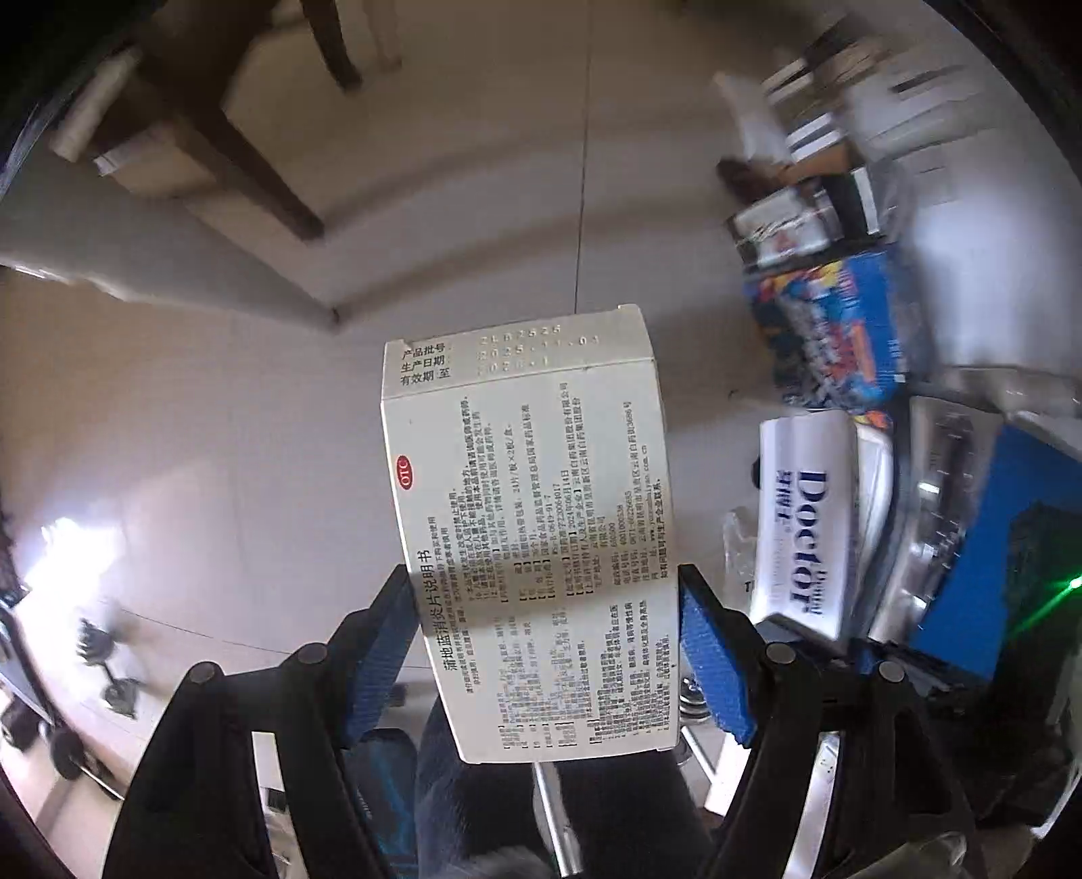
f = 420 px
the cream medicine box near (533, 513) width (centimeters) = 7
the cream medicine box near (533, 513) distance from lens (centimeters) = 10
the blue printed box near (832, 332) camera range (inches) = 21
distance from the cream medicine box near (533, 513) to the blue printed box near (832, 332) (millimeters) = 675
